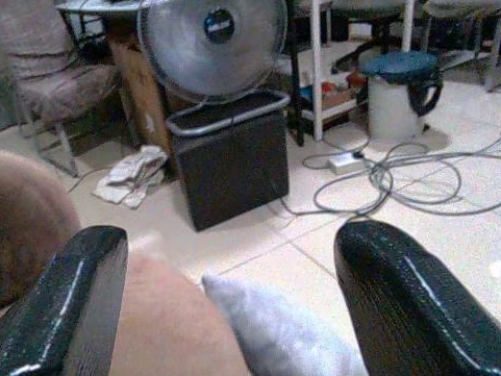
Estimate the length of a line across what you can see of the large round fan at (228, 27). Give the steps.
Physical size ≈ 45.5 cm
Opposite edges: (138, 27), (285, 27)
Size in the image = 285 - 138 = 147 px
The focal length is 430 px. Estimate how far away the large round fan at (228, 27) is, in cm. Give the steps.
Depth = focal length * physical size / size in the image = 430 * 45.5 / 147 = 133.1 cm
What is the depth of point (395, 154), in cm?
159.7
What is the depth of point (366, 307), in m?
0.084
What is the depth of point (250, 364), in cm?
67.4
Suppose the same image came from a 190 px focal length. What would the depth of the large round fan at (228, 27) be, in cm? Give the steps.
Depth = focal length * physical size / size in the image = 190 * 45.5 / 147 = 58.8 cm
